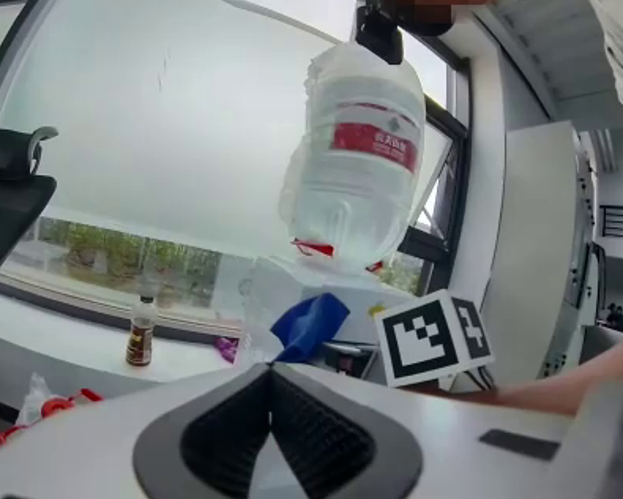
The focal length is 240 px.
Please tell me the depth of the cloth at pixel 311,321 as seen from the camera.
about 27.1cm
The dispenser at pixel 311,289 — depth?
about 32.9cm
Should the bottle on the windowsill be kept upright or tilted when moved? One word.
Upright
Which object, pixel 450,368 or pixel 193,207, has more distance to the camera?
pixel 193,207
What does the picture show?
A gripper's dark, ridged fingers point over a white surface toward a large water jug on a white base, a blue cloth and a cube with black-and-white markers, beside a big window with a small bottle on its sill.
Checking: how far is pixel 309,108 from my camera right now?
about 45.3cm
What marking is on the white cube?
Black-and-white square marker patterns
